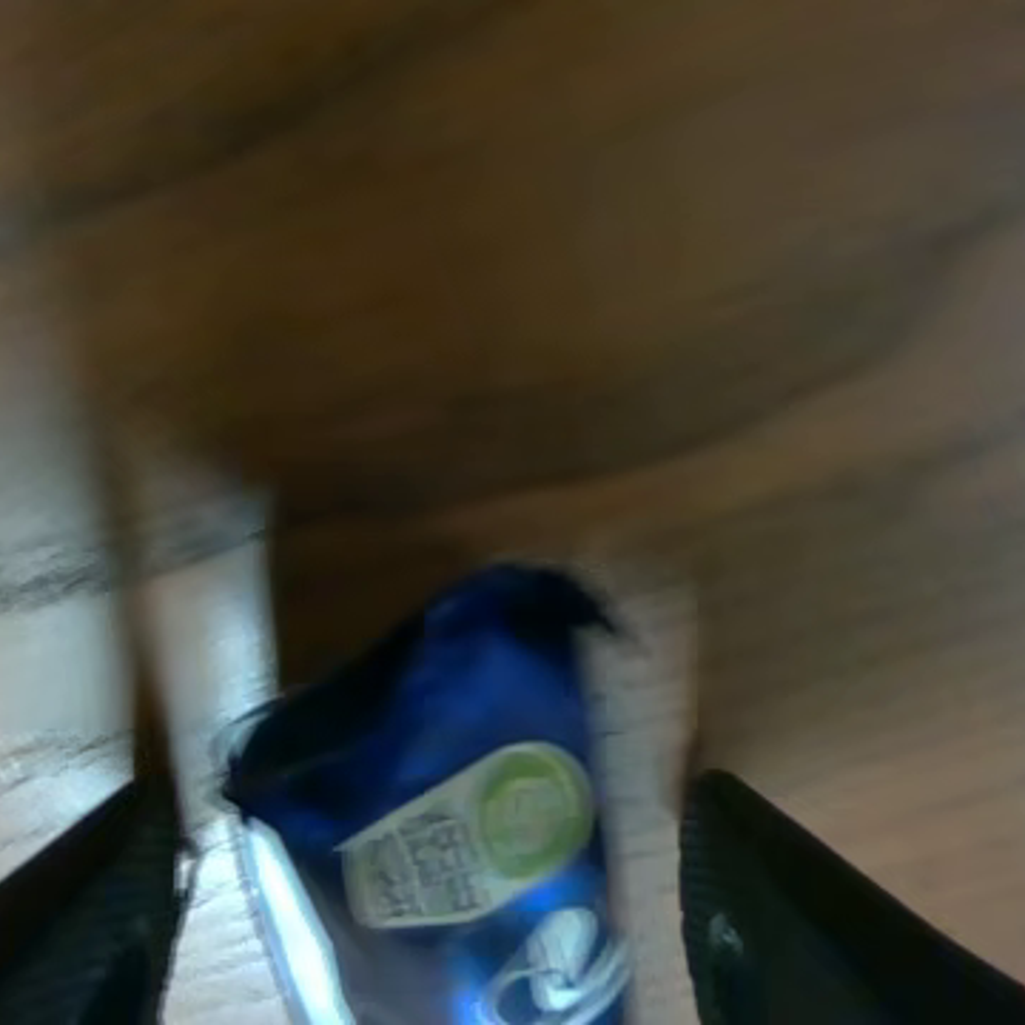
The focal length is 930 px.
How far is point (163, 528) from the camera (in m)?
0.084
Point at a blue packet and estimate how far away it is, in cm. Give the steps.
Location: (408, 787)
Opposite edges: (242, 815), (594, 791)
Apparent size = sqrt((594 - 242)**2 + (815 - 791)**2) = 353 px
True size ~ 2.9 cm
Distance = focal length * true size / apparent size = 930 * 2.9 / 353 = 7.6 cm
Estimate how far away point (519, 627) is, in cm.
7.4
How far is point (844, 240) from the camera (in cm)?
7.6
